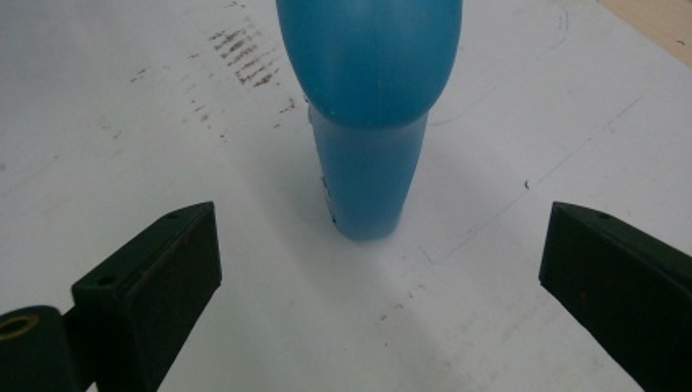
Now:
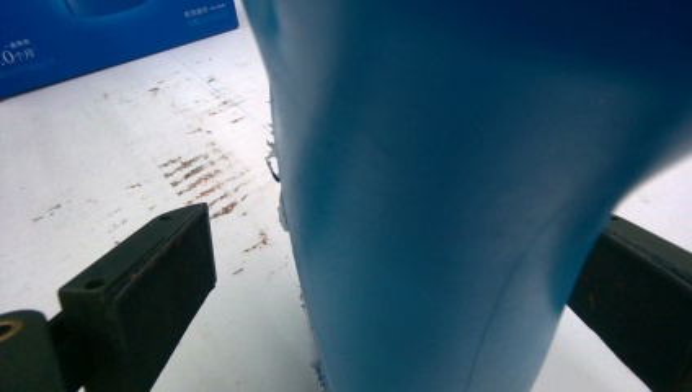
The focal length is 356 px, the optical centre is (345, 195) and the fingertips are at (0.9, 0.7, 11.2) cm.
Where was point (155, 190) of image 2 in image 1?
[210, 60]
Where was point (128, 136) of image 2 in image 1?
[178, 6]
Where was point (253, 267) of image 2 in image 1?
[287, 123]
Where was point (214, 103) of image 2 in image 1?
out of view
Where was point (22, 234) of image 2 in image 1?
[124, 93]
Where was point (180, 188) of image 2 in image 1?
[228, 60]
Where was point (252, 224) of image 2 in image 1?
[284, 92]
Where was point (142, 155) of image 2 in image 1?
[195, 28]
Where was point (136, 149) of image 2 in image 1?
[188, 20]
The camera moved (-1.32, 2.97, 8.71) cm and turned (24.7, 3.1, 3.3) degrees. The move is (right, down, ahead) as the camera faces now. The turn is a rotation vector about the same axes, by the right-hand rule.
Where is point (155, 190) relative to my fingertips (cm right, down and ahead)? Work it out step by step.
Same point in image 1: (210, 60)
Lens distortion: small
Corrected for the turn = (210, 60) rotated by (-24.7, -3.1, -3.3) degrees = (193, 226)
Parallax in x = 193 - 155 = 38 px
Pixels from centre = 193 - 345 = -152 px
Depth = (focal length * move right - pixels from centre * move ahead) / parallax = (356 * (-1.32) - (-152) * 8.71) / 38 = (-469.92 - (-1323.92)) / 38 = 854 / 38 = 22.5 cm
Right of the camera = (x - centre x) * depth / focal length = (155 - 345) * 22.5 / 356 = -12.0 cm
Down from the camera = (y - centre y) * depth / focal length = (190 - 195) * 22.5 / 356 = -0.3 cm
From the fingertips = (right, down, depth) - fingertips = (-12.0, -0.3, 22.5) - (0.9, 0.7, 11.2) = (-12.9, -1.0, 11.3) cm
Would the fingertips close on that exact spot? no
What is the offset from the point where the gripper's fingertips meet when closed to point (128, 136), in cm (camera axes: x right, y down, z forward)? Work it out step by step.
Same point in image 1: (178, 6)
Lens distortion: small
Corrected for the turn = (178, 6) rotated by (-24.7, -3.1, -3.3) degrees = (169, 181)
Parallax in y = 181 - 136 = 45 px
Pixels from centre = 181 - 195 = -14 px
Depth = (focal length * move down - pixels from centre * move ahead) / parallax = (356 * 2.97 - (-14) * 8.71) / 45 = (1057.32 - (-121.94)) / 45 = 1179.26 / 45 = 26.2 cm
Right of the camera = (x - centre x) * depth / focal length = (128 - 345) * 26.2 / 356 = -16.0 cm
Down from the camera = (y - centre y) * depth / focal length = (136 - 195) * 26.2 / 356 = -4.3 cm
From the fingertips = (right, down, depth) - fingertips = (-16.0, -4.3, 26.2) - (0.9, 0.7, 11.2) = (-16.9, -5.0, 15.0) cm
Would the fingertips close on that exact spot? no
